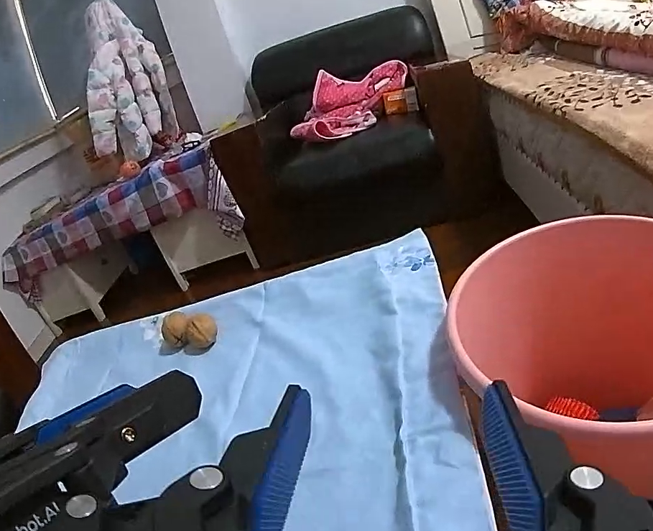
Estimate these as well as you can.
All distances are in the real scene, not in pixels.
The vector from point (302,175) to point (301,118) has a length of 1.4 feet.
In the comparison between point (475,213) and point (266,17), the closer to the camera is point (475,213).
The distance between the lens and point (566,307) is 1.1 feet.
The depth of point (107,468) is 0.3 feet.
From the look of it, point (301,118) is 5.9 feet from the camera.
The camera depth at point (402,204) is 4.9 feet.
